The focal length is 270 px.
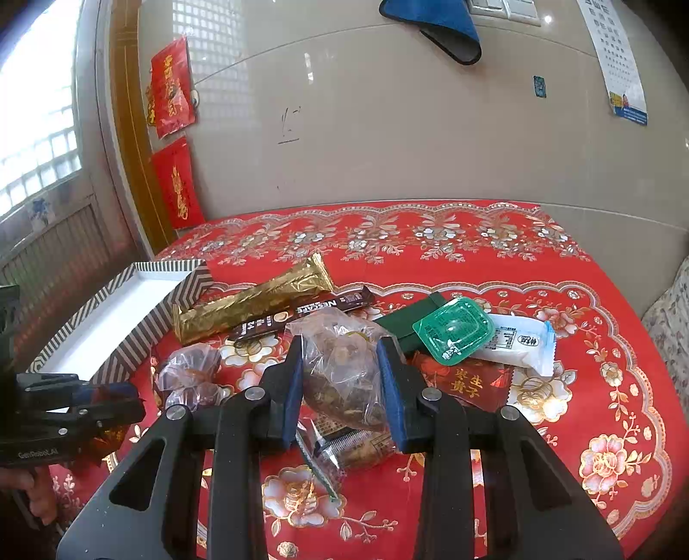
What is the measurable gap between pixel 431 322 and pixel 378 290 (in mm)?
102

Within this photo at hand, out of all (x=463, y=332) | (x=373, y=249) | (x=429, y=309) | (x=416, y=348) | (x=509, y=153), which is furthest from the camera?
(x=509, y=153)

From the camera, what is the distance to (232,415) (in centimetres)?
6.6

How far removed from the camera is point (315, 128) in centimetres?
49.4

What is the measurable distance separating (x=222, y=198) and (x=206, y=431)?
0.689 meters

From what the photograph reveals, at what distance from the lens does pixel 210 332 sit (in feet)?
0.820

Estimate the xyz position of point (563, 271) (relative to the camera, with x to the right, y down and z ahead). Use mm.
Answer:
(281, -13, 248)

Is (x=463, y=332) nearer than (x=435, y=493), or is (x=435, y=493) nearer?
(x=435, y=493)

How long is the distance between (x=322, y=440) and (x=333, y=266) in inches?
9.27

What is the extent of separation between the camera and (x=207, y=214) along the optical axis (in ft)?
2.202

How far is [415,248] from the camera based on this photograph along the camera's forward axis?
0.348m

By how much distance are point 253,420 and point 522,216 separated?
512 millimetres

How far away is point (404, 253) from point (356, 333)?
0.246 meters

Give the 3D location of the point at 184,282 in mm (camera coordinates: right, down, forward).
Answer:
(-200, 1, 296)

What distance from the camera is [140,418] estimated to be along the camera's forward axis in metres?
0.128

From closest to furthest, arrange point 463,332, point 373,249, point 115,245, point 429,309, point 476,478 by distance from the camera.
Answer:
point 476,478
point 463,332
point 429,309
point 373,249
point 115,245

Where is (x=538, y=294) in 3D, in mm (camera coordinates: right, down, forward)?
(212, 14, 229)

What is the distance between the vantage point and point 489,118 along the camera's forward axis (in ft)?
1.289

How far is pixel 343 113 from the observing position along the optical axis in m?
0.464

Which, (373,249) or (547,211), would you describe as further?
(547,211)

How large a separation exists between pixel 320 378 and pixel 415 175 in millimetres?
506

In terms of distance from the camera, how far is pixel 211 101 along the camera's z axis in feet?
1.602

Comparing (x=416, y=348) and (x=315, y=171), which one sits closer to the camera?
(x=416, y=348)
